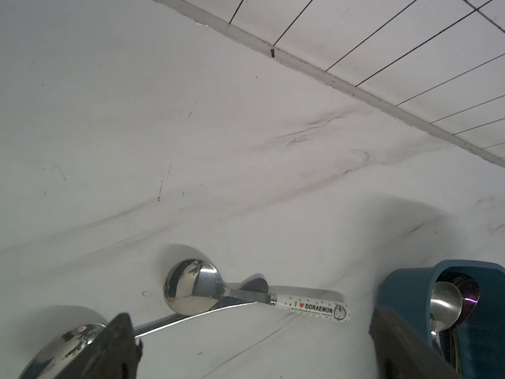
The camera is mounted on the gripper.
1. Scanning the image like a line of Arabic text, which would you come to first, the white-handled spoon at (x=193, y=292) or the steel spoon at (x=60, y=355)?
the white-handled spoon
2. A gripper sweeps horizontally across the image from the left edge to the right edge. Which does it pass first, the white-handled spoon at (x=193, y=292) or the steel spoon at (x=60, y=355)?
the steel spoon
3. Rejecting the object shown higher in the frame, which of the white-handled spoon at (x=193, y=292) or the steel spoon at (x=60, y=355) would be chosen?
the steel spoon
